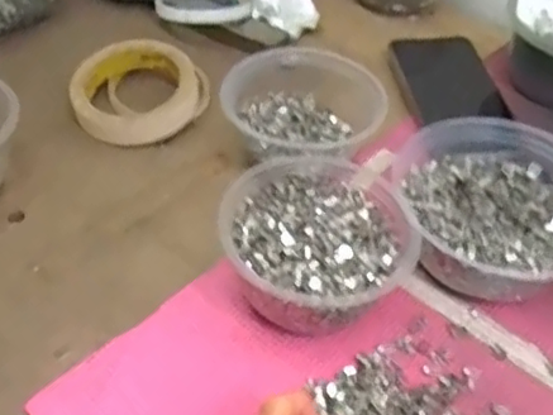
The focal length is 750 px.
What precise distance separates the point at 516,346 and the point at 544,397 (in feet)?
0.119

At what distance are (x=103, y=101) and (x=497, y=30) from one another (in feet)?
1.285

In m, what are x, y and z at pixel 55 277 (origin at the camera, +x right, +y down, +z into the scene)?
(-0.145, 0.046, 0.490)

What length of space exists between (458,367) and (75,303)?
9.45 inches

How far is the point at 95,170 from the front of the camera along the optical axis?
56.5cm

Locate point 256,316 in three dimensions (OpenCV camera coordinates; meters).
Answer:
(-0.013, 0.068, 0.467)

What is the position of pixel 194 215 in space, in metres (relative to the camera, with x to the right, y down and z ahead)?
(-0.058, 0.006, 0.533)

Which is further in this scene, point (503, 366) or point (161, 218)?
point (161, 218)

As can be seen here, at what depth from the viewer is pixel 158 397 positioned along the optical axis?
41.8 cm

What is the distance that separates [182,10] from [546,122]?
0.329 meters

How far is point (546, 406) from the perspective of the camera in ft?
1.428

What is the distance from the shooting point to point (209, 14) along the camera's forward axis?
2.168 feet

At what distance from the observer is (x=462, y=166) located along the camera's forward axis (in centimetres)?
52.2

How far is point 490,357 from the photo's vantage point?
457 mm

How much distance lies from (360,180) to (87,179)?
7.92 inches

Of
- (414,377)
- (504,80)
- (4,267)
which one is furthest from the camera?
(504,80)

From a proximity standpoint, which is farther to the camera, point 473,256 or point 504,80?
point 504,80

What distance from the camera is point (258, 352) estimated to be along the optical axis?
456mm

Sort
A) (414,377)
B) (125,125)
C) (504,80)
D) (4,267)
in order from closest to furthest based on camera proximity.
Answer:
1. (414,377)
2. (4,267)
3. (125,125)
4. (504,80)

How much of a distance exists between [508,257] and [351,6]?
1.200 ft

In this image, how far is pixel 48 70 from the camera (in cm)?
68.9

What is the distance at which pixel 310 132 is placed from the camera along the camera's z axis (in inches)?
21.92

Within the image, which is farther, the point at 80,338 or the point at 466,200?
the point at 466,200
